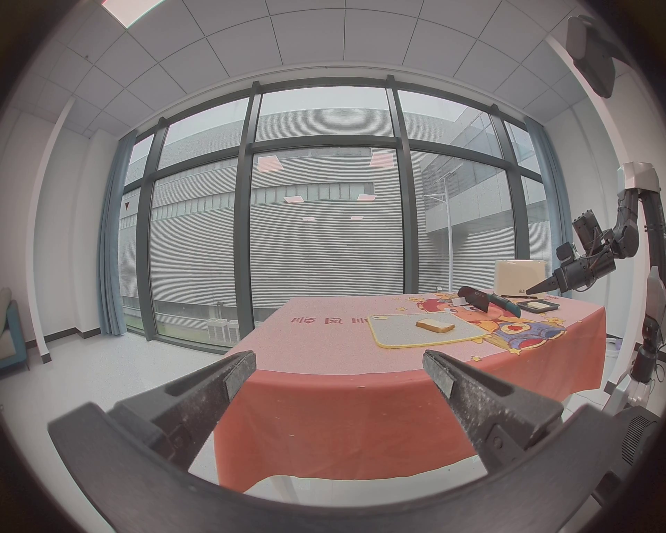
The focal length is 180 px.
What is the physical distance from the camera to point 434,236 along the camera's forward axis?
1.50 meters

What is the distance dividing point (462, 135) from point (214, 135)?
8.665 ft

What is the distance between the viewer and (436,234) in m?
1.50

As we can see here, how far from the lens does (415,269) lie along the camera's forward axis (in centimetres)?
142.7

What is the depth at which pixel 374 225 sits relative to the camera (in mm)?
1554

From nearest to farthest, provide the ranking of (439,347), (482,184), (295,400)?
(295,400) → (439,347) → (482,184)

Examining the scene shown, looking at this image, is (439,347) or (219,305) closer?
(439,347)

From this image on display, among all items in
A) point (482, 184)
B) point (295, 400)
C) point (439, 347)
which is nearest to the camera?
point (295, 400)

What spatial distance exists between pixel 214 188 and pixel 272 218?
70.5cm

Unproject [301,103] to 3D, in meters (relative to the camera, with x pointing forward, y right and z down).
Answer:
(1.484, -0.324, -1.688)

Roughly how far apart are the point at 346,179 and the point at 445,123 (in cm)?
130.3

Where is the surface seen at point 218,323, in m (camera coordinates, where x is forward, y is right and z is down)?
(1.590, -1.143, 0.589)

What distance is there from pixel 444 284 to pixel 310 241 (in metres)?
1.30

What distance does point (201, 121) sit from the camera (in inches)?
57.33

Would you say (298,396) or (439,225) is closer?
(298,396)

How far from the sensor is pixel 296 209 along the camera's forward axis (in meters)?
1.56

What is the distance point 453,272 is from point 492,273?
1.708 ft

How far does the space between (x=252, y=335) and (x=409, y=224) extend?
142.9 centimetres

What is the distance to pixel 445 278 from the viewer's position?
1526 millimetres

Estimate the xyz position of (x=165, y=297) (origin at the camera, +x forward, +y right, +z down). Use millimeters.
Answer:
(1597, -1900, 373)

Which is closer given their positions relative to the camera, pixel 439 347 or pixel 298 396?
pixel 298 396

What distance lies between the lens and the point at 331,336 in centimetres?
39.5

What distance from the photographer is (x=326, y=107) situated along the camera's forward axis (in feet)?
4.86
